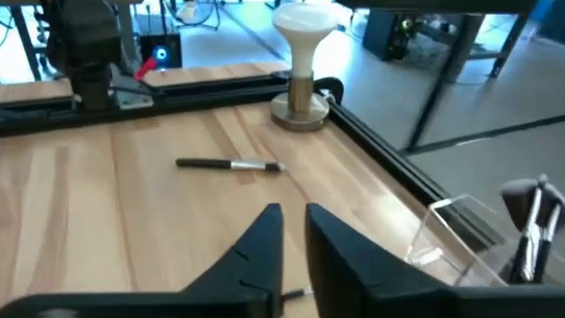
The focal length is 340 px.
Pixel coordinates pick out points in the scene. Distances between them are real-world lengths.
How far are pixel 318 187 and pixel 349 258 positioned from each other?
376 mm

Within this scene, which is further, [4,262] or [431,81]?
[431,81]

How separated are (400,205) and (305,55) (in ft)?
0.809

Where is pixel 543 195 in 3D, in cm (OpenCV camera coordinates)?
(21.6, 3.0, 28.8)

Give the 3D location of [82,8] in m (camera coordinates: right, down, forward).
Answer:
(-0.250, -0.188, 0.413)

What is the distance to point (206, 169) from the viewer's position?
0.449 metres

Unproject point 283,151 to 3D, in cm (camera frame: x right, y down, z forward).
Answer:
(0.0, -1.1, 49.9)

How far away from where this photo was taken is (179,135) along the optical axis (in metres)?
0.505

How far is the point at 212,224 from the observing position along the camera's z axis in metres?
0.373

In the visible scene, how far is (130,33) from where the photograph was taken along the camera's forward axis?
1.403m

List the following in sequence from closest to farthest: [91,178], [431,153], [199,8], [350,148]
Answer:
[91,178]
[350,148]
[431,153]
[199,8]

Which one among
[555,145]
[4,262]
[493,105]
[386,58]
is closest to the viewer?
[4,262]

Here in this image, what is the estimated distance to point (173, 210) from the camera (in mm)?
383

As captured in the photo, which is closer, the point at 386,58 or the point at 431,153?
the point at 431,153

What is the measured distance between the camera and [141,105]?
52.0 cm

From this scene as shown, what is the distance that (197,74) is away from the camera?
26.18 inches

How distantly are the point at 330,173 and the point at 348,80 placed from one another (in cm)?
253.2

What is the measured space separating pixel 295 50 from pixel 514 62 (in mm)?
4065

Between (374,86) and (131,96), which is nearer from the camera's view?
(131,96)

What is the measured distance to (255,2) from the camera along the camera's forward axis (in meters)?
4.625

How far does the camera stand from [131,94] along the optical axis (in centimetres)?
53.2

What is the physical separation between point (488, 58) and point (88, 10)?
142.90 inches

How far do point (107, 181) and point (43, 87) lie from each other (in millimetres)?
304
